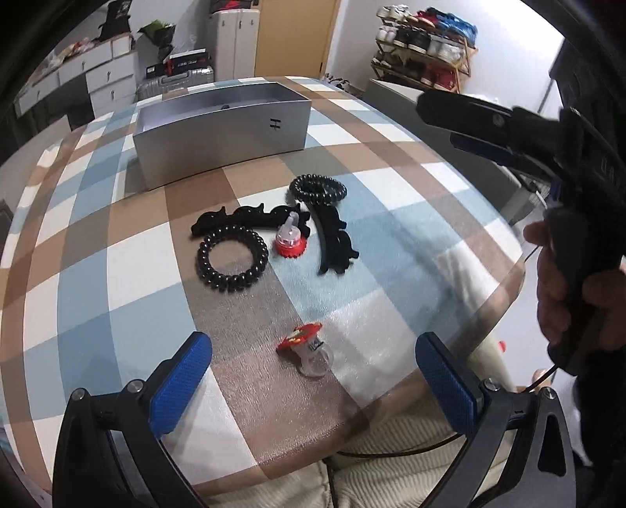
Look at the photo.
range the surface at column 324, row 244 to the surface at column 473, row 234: 7 in.
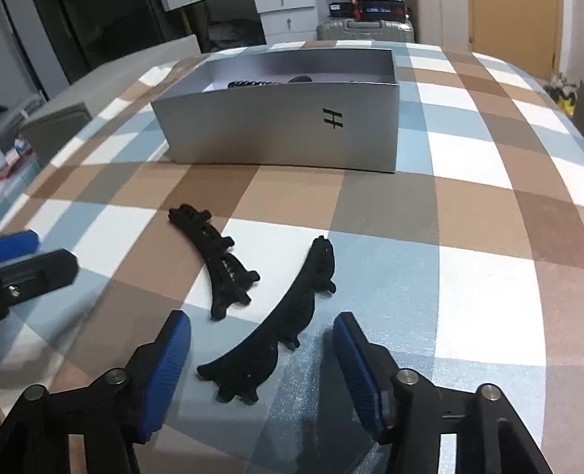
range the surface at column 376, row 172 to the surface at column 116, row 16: 91 in.
